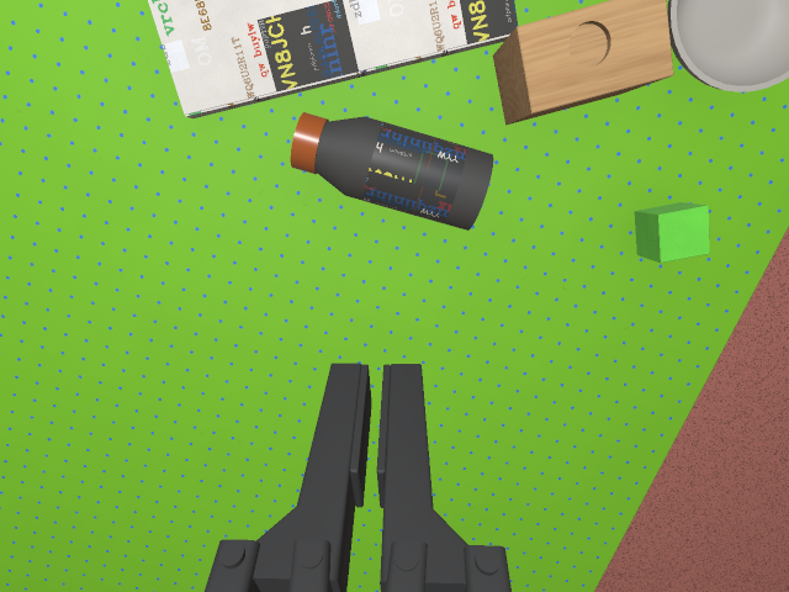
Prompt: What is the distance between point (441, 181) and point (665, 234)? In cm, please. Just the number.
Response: 13

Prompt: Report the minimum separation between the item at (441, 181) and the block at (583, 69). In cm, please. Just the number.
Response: 2

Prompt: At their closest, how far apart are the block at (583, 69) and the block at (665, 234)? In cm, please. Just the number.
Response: 7

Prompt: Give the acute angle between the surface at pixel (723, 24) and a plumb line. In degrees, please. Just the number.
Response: 90

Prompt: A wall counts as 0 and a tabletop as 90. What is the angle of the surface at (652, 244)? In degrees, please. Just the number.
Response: 0

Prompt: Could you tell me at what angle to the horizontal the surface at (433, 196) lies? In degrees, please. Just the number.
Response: 24

